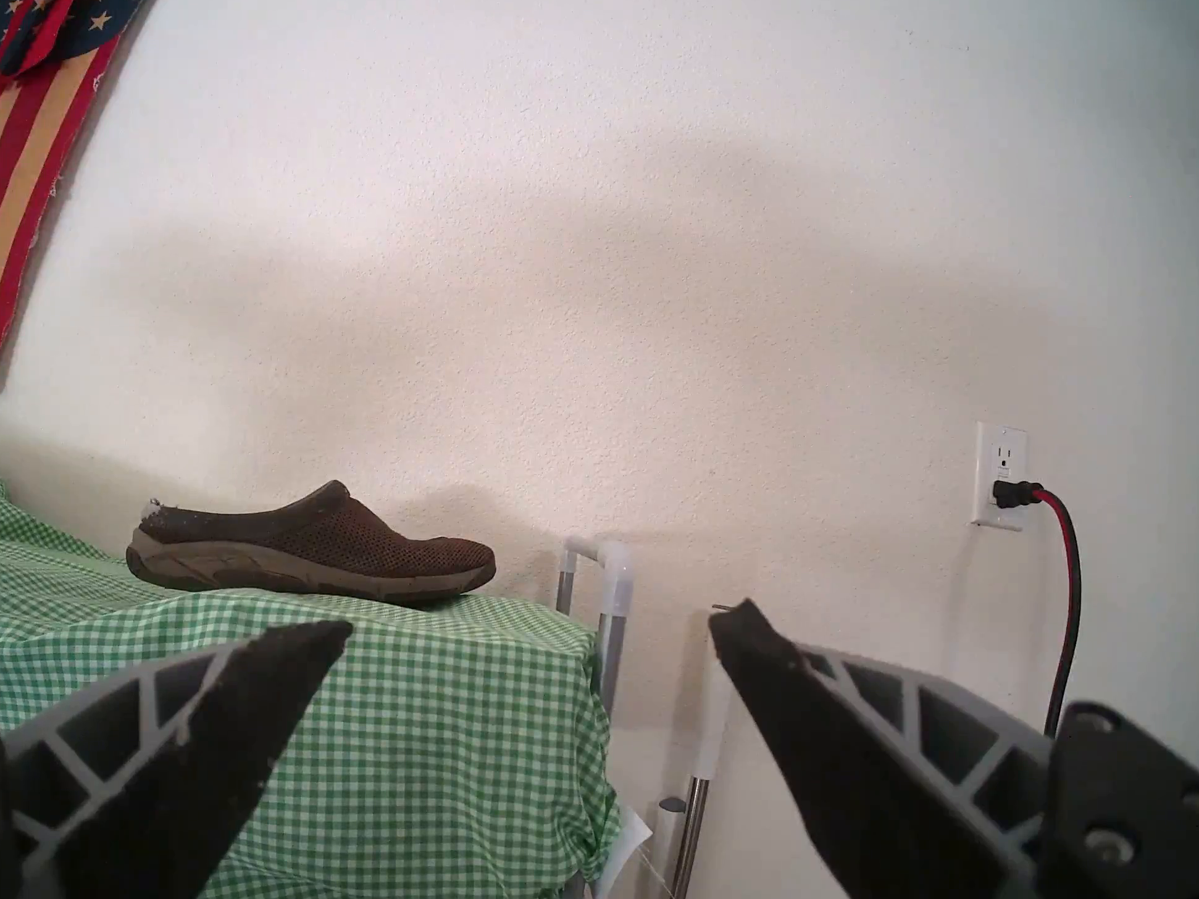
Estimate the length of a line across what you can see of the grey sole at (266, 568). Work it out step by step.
Physical size ≈ 23.3 cm
Endpoints: (127, 556), (473, 588)
Apparent size = √((473 - 127)² + (588 - 556)²) = 347 px
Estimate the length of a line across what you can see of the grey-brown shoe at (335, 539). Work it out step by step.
Physical size ≈ 25.0 cm
Endpoints: (137, 527), (490, 549)
Apparent size = √((490 - 137)² + (549 - 527)²) = 354 px
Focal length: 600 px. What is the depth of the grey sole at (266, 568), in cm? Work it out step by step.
Distance = focal length × physical size / apparent size = 600 × 23.3 / 347 = 40.3 cm
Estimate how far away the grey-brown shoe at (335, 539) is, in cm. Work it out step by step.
Distance = focal length × physical size / apparent size = 600 × 25.0 / 354 = 42.4 cm
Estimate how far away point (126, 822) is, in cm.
6.2
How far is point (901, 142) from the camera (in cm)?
65.3
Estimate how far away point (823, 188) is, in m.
0.64
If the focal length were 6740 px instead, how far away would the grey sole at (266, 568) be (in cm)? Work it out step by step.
Distance = focal length × physical size / apparent size = 6740 × 23.3 / 347 = 452.6 cm
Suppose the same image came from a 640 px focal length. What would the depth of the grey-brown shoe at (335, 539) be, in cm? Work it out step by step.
Distance = focal length × physical size / apparent size = 640 × 25.0 / 354 = 45.2 cm
